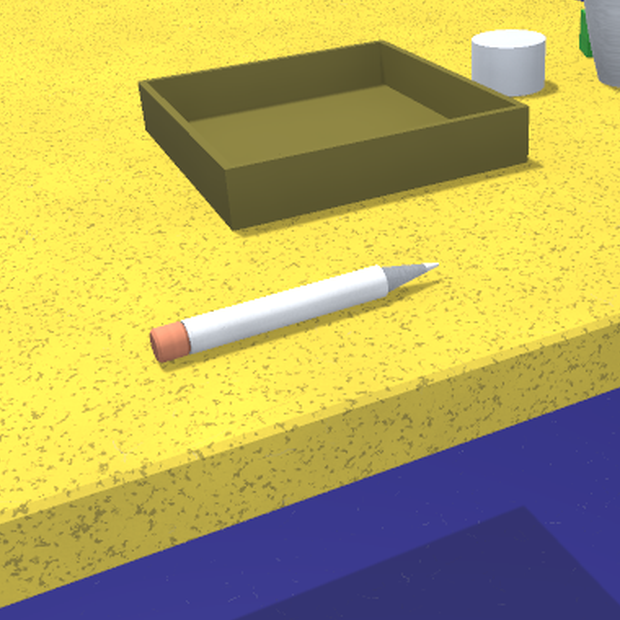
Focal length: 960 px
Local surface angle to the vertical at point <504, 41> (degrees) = 89 deg
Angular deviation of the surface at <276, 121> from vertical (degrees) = 90 deg
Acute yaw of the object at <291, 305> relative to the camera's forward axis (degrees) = 68 deg
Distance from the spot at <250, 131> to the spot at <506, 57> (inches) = 5.7 inches
